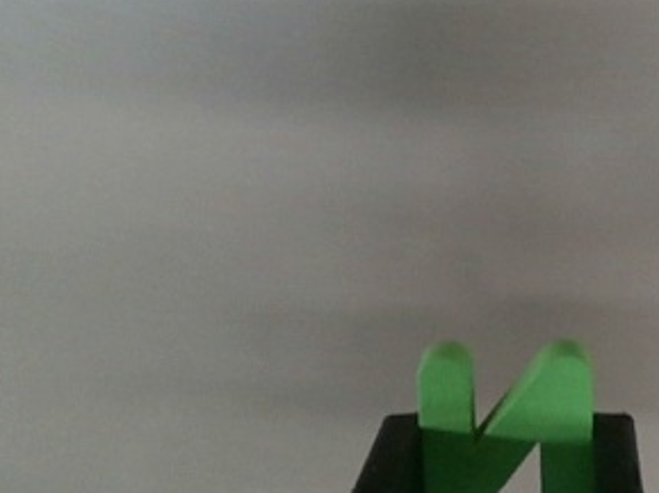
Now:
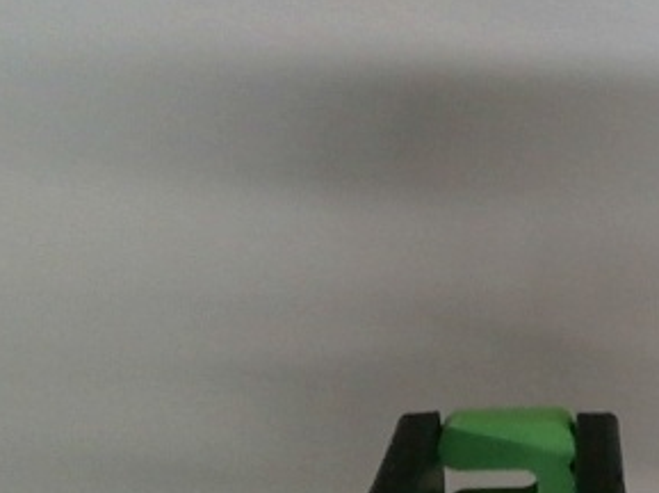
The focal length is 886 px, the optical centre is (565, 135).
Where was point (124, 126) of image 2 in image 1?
[653, 436]
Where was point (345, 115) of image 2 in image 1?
out of view
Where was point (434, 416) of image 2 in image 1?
on the gripper
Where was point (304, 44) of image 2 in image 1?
out of view
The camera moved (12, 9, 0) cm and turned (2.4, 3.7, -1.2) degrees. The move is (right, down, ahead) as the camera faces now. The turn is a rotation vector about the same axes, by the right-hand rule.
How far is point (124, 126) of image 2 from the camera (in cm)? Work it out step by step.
Match in image 1: (653, 436)
Lens distortion: small
With the camera's turn undone = (653, 436) rotated by (-2.4, -3.7, 1.2) degrees = (590, 478)
Shift in x = 590 - 124 = 466 px
Pixels from centre = 590 - 565 = 25 px
Depth = (focal length · move right - pixels from centre · move ahead) / shift = (886 · 12 - 25 · 0) / 466 = (10632 - 0) / 466 = 10632 / 466 = 22.8 cm
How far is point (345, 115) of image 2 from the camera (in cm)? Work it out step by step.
Match in image 1: out of view, so can't triangulate
Depth by eye ≈ 22.0 cm
